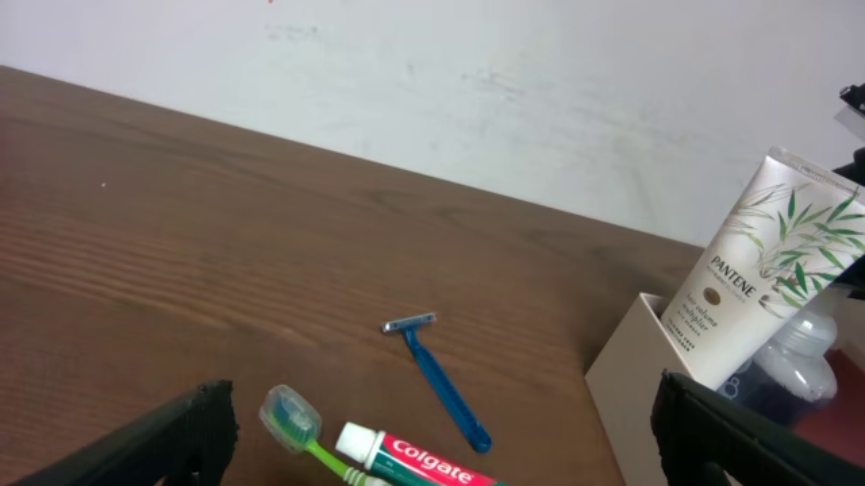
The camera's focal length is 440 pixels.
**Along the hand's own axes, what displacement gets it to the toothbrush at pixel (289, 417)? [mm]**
The TCP reaches the toothbrush at pixel (289, 417) after a tool-frame translation of 81 mm left, 123 mm down and 106 mm forward.

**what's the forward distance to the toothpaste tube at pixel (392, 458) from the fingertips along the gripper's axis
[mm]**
Roughly 93 mm.

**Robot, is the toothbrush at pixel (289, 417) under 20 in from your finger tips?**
yes

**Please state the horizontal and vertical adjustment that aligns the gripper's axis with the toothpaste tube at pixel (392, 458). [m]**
It's 0.023 m left and 0.140 m down in the gripper's frame.

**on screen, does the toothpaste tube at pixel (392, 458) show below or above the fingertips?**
In the picture, the toothpaste tube at pixel (392, 458) is below the fingertips.

